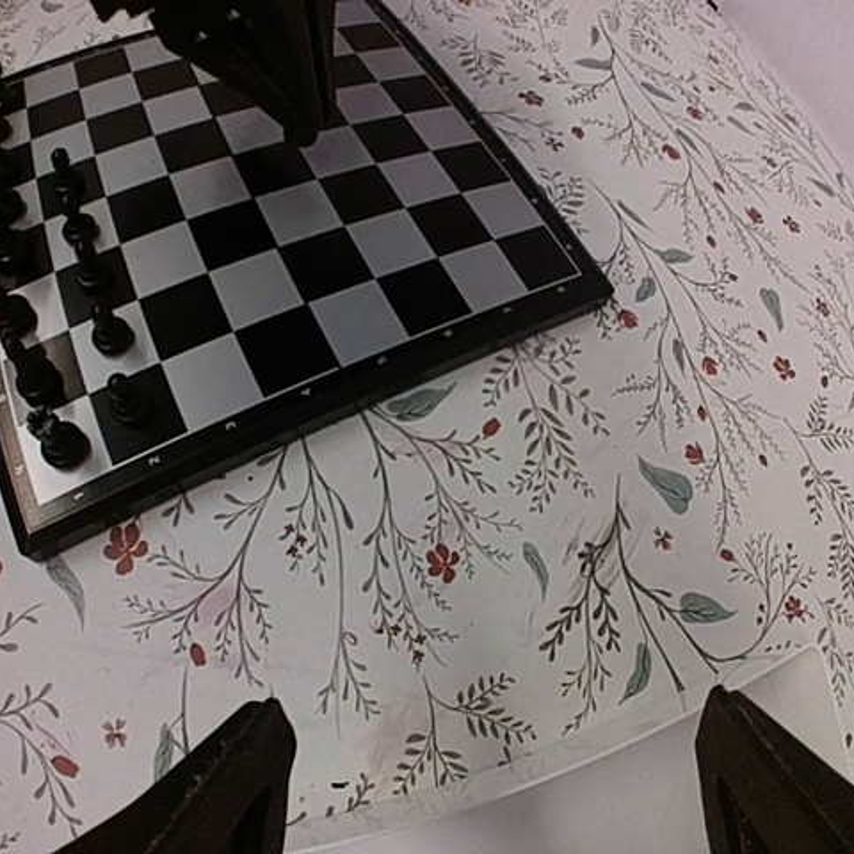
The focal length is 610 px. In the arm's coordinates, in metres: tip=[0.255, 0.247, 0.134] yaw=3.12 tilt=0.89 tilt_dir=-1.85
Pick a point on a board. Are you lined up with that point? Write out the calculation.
Board: pixel (305, 232)
Where the gripper would land, going straight down: (389, 700)
Error right in the picture: about -0.048 m
Error up in the picture: about 0.189 m
Picture right, in the arm's axes = (cos(yaw), sin(yaw)) = (cos(3.12), sin(3.12)) = (-1.000, 0.022)
Picture up, in the arm's axes = (-sin(yaw), cos(yaw)) = (-0.022, -1.000)
Move = error right * picture right + error up * picture up = -0.048 * (-1.000, 0.022) + 0.189 * (-0.022, -1.000) = (0.044, -0.190) m
Goal = tip + move = (0.255, 0.247) + (0.044, -0.190) = (0.299, 0.057) m
Distance to move = sqrt(0.044^2 + (-0.190)^2) = 0.195 m
Lined up (within 0.02 m)? 0.195 >= 0.02, so no
